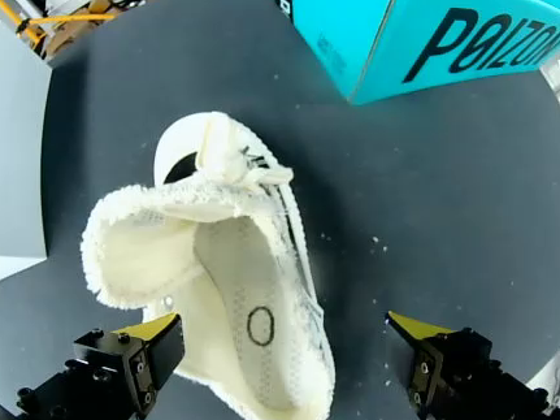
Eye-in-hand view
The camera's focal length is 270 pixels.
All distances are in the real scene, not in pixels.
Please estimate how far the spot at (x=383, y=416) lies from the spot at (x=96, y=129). Looks like 422 millimeters.
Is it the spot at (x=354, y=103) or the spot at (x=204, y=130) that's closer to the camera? The spot at (x=204, y=130) is closer to the camera.
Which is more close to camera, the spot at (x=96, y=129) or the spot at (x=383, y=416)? The spot at (x=383, y=416) is the nearer one.
